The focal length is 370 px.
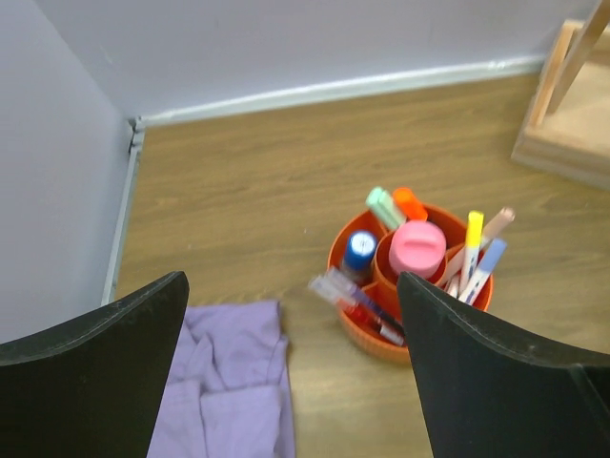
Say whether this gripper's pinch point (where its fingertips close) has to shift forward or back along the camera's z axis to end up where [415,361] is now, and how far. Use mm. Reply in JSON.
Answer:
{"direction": "back", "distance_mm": 21}

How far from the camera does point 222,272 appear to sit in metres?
0.47

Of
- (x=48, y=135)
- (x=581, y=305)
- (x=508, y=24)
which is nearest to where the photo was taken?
(x=581, y=305)

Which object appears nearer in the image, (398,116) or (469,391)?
(469,391)

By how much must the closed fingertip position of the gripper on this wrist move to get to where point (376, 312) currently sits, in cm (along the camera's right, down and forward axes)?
(6.9, 5.4, 19.3)

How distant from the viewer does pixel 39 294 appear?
0.42 m

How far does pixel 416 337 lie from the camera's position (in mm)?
126

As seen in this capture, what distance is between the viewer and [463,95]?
1.846ft

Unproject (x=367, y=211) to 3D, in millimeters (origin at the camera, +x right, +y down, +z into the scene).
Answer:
(61, -23, 382)

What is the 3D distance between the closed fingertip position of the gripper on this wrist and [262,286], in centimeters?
31.7

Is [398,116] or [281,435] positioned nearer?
[281,435]

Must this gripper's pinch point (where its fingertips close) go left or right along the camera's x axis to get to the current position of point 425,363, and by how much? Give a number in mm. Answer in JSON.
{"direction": "right", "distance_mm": 44}

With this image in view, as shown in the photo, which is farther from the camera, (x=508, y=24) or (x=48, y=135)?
(x=508, y=24)

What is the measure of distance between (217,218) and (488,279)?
13.52 inches

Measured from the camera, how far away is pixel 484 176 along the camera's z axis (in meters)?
0.49

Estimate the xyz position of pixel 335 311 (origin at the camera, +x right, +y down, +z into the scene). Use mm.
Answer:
(32, 90, 433)

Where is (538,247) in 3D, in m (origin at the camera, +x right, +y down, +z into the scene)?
(0.273, 0.017, 0.438)

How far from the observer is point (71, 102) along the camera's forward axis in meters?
0.52

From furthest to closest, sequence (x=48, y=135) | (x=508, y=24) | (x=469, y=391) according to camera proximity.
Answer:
1. (x=508, y=24)
2. (x=48, y=135)
3. (x=469, y=391)

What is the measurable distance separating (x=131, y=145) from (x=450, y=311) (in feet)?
2.13

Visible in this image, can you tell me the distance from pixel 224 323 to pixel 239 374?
0.196ft

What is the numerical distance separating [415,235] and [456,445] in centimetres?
21.8

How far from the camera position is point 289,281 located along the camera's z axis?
457mm

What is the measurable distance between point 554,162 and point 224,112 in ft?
1.59

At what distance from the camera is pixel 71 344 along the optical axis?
7.9cm

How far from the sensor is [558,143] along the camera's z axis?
0.44 meters

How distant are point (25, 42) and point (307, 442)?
567 millimetres
